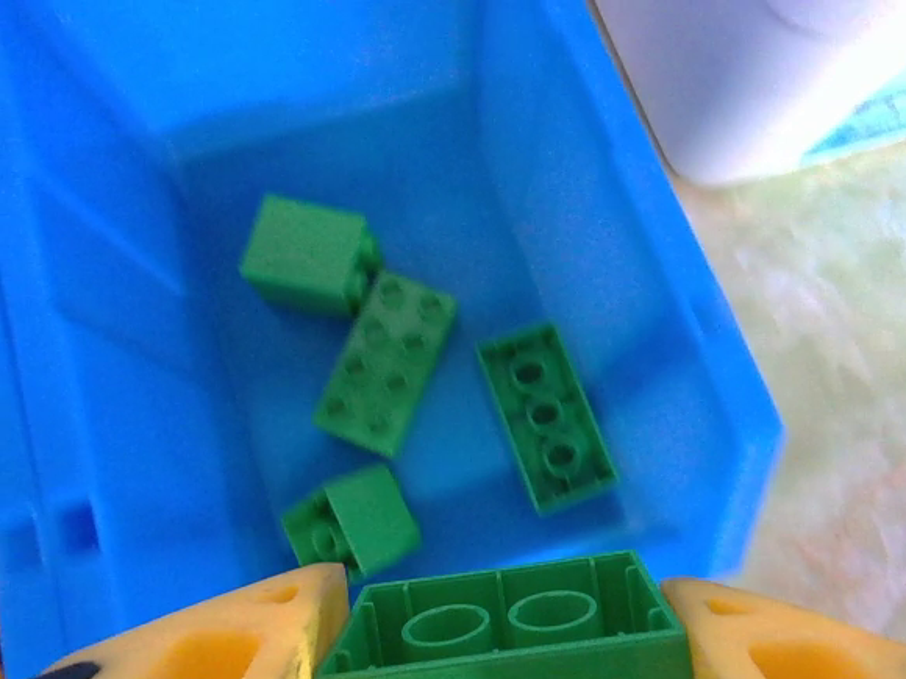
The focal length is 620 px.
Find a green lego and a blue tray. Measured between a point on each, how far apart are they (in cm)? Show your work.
Green lego: at (508, 665), depth ≈ 6.8 cm
Blue tray: at (734, 391), depth ≈ 13.8 cm
Difference across the image ≈ 5.9 cm
Depth difference = 13.8 - 6.8 = 7.0 cm
Distance = sqrt(difference across the image^2 + depth difference^2) = sqrt(5.9^2 + 7.0^2) = 9.2 cm
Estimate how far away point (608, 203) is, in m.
0.16
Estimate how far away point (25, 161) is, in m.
0.15
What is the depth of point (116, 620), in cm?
12.3
